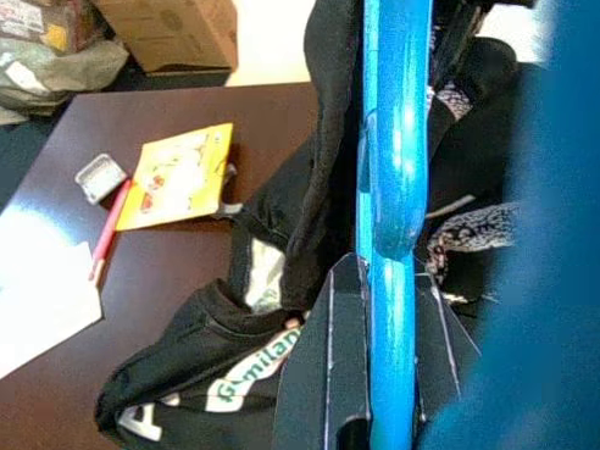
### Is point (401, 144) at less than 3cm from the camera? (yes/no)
no

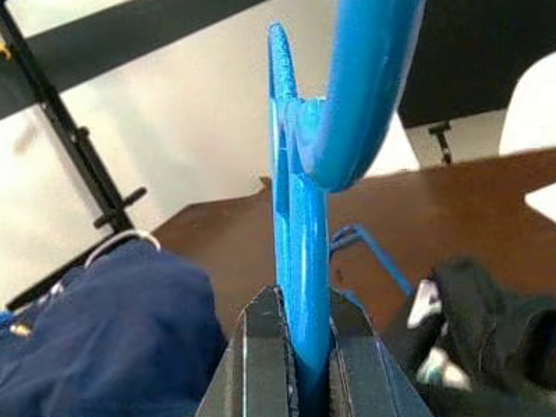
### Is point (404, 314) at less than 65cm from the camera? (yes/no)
yes

